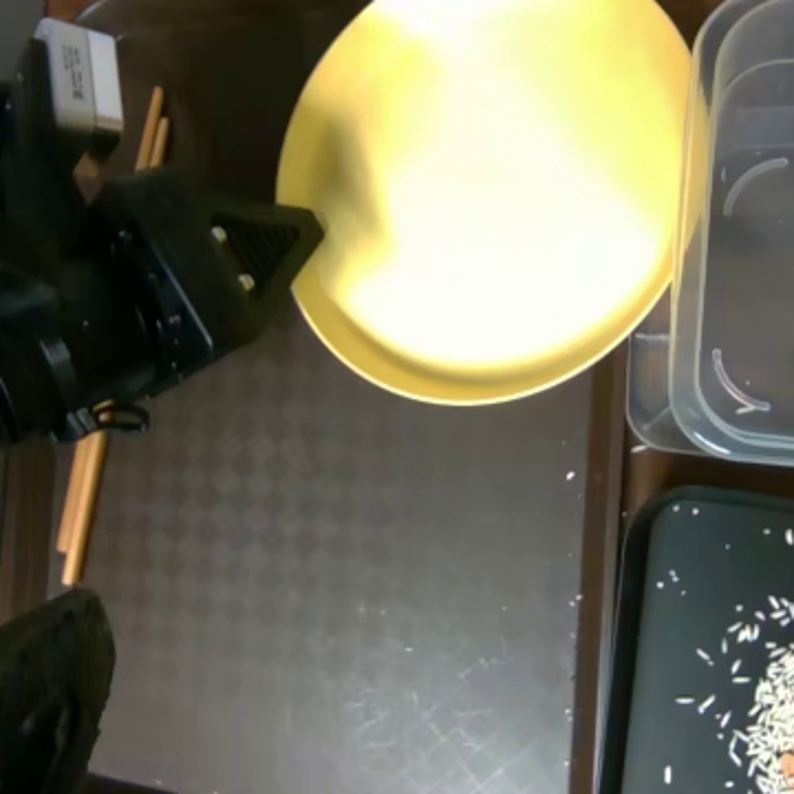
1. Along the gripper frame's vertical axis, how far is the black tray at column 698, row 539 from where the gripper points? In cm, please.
Move the gripper 10.3cm down.
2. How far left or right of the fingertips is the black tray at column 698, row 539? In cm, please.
From here, 9.7cm to the right.
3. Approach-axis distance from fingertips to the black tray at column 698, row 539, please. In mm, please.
That'd be 168mm.
